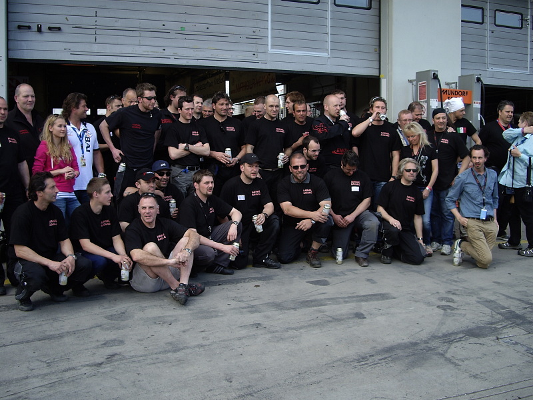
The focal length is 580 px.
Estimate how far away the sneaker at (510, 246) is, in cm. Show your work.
Edge pixels: (498, 245), (521, 246)
Actual span parallel to the image plane ≈ 29.7 cm
Apparent span = √((521 - 498)² + (246 - 245)²) = 23 px
Depth = focal length · actual span / apparent span = 580 · 29.7 / 23 = 749.0 cm
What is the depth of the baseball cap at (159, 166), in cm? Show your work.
Edge pixels: (151, 169), (170, 166)
Actual span parallel to the image plane ≈ 18.2 cm
Apparent span = √((170 - 151)² + (169 - 166)²) = 19 px
Depth = focal length · actual span / apparent span = 580 · 18.2 / 19 = 555.6 cm
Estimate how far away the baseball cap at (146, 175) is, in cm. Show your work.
Edge pixels: (135, 178), (155, 177)
Actual span parallel to the image plane ≈ 19.1 cm
Apparent span = √((155 - 135)² + (178 - 177)²) = 20 px
Depth = focal length · actual span / apparent span = 580 · 19.1 / 20 = 553.9 cm
